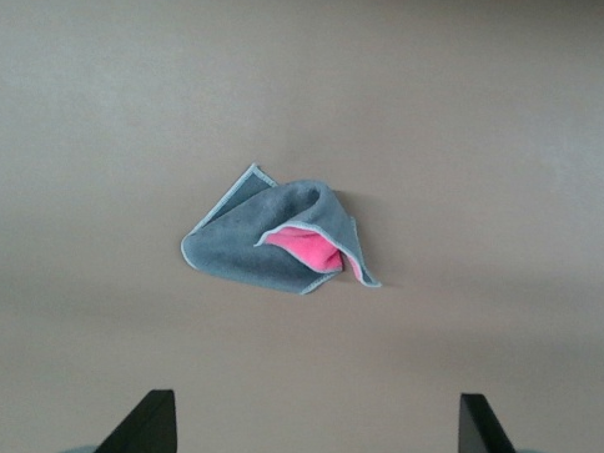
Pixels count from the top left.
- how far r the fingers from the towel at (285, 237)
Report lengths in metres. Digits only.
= 0.332
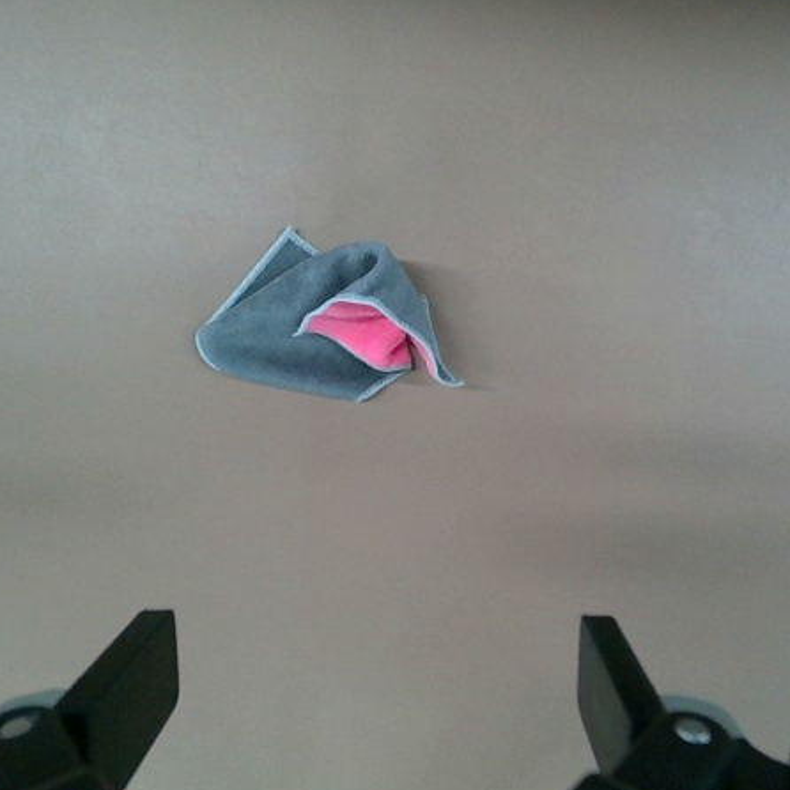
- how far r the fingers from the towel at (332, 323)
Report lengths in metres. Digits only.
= 0.374
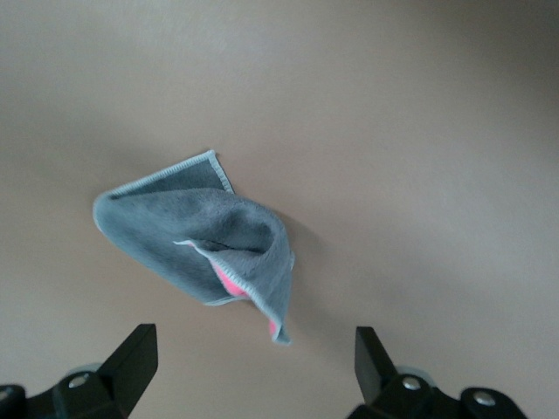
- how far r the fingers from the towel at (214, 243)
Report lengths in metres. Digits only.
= 0.124
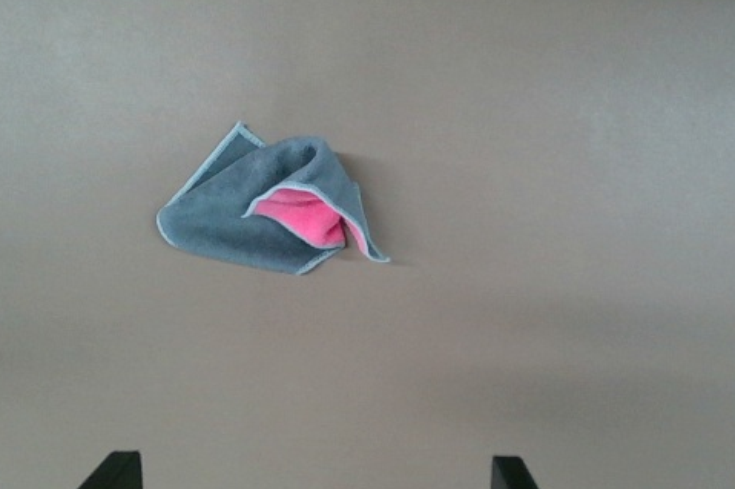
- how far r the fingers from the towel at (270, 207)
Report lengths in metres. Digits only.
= 0.373
